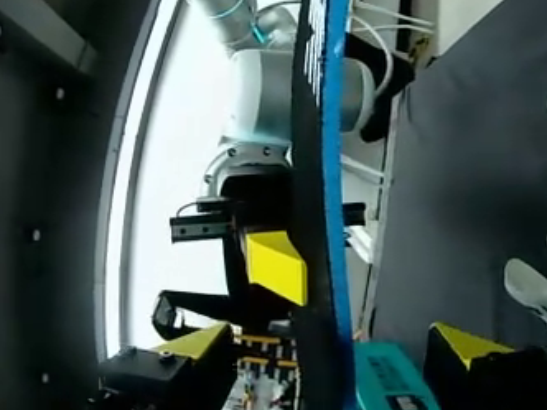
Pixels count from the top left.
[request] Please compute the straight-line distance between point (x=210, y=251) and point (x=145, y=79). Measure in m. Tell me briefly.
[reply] Best guess: 1.68 m.
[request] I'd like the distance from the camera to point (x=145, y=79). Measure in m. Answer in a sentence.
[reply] The camera is 2.90 m from point (x=145, y=79).
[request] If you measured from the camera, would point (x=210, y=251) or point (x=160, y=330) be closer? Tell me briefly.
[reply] Point (x=160, y=330).
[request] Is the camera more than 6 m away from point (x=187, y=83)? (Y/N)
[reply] N
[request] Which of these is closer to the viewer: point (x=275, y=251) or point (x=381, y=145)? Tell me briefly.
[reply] Point (x=275, y=251), it seems.
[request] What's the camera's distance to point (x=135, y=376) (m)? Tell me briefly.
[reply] Approximately 0.07 m.
